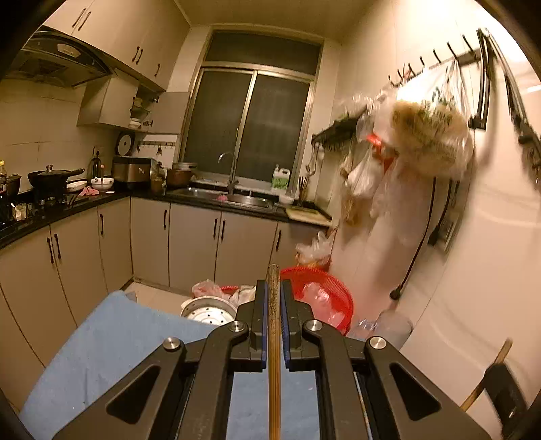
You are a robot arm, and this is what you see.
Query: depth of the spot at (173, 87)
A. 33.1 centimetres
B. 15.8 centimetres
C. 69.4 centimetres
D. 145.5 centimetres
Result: D.
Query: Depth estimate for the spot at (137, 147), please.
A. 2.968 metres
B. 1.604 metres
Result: B.
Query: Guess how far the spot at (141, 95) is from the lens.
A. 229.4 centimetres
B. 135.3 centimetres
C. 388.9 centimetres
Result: B.
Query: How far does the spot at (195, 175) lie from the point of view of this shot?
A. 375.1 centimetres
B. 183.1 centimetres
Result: B.
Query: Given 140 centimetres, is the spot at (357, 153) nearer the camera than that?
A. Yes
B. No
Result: A.
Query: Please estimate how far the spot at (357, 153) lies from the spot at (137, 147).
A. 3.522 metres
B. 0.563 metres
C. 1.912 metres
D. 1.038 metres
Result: C.
